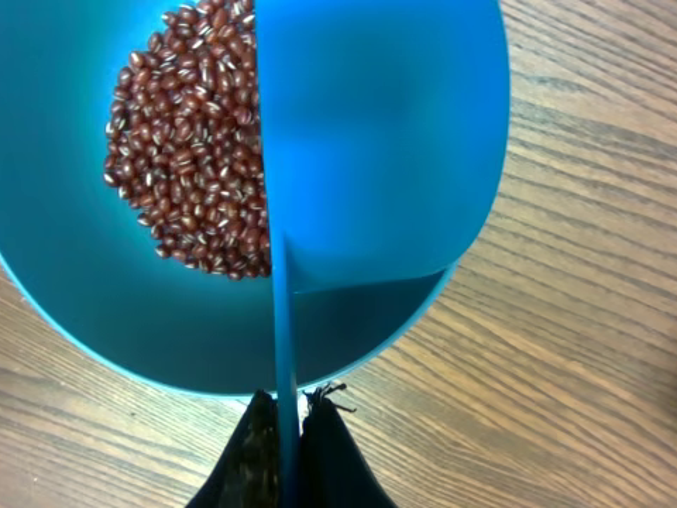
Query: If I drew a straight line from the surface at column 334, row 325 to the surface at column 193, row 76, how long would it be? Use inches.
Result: 4.5 in
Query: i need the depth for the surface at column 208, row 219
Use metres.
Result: Approximately 0.192 m.
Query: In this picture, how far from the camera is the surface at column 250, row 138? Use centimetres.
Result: Roughly 18.3 cm from the viewpoint.
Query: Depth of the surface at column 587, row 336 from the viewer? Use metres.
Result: It's roughly 0.245 m from the lens.
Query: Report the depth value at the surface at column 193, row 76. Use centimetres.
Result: Roughly 18.1 cm from the viewpoint.
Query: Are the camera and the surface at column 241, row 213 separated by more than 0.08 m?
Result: Yes
